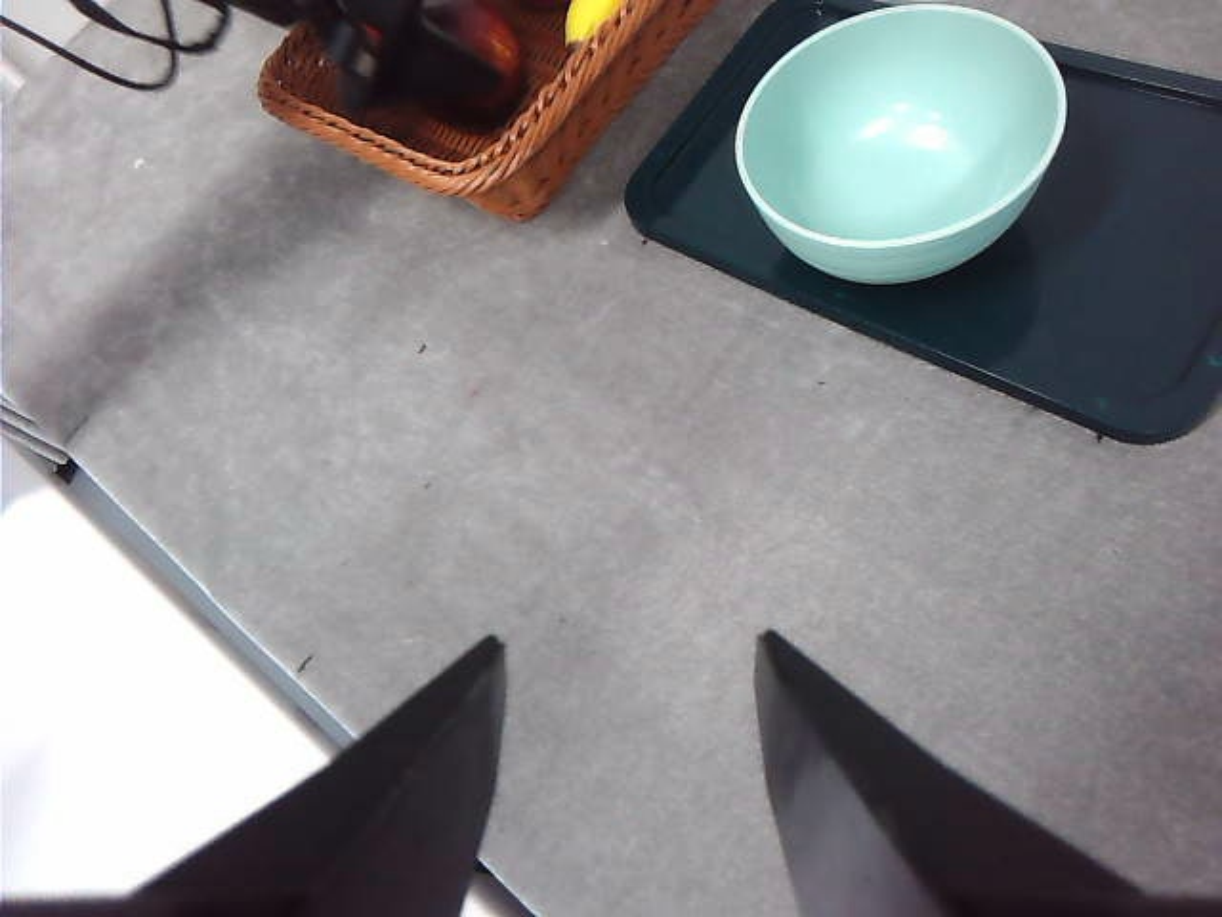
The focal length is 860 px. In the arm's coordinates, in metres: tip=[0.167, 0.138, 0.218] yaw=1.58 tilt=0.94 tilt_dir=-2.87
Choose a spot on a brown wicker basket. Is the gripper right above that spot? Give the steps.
Brown wicker basket: at (510, 170)
Spot straight below the gripper: (823, 829)
Error right in the picture ≈ -0.100 m
Error up in the picture ≈ 0.268 m
Picture right, in the arm's axes = (cos(yaw), sin(yaw)) = (cos(1.58), sin(1.58)) = (-0.009, 1.000)
Picture up, in the arm's axes = (-sin(yaw), cos(yaw)) = (-1.000, -0.009)
Move = error right · picture right + error up · picture up = -0.100 · (-0.009, 1.000) + 0.268 · (-1.000, -0.009) = (-0.267, -0.102) m
New position = tip + move = (0.167, 0.138) + (-0.267, -0.102) = (-0.100, 0.036) m
Length of the move = √((-0.267)² + (-0.102)²) = 0.286 m
Lined up (within 0.02 m)? 0.286 ≥ 0.02, so no
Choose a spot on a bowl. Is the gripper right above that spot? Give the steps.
Bowl: at (898, 138)
Spot straight below the gripper: (823, 829)
Error right in the picture ≈ 0.067 m
Error up in the picture ≈ 0.281 m
Picture right, in the arm's axes = (cos(yaw), sin(yaw)) = (cos(1.58), sin(1.58)) = (-0.009, 1.000)
Picture up, in the arm's axes = (-sin(yaw), cos(yaw)) = (-1.000, -0.009)
Move = error right · picture right + error up · picture up = 0.067 · (-0.009, 1.000) + 0.281 · (-1.000, -0.009) = (-0.282, 0.064) m
New position = tip + move = (0.167, 0.138) + (-0.282, 0.064) = (-0.115, 0.202) m
Length of the move = √((-0.282)² + 0.064²) = 0.289 m
Lined up (within 0.02 m)? 0.289 ≥ 0.02, so no
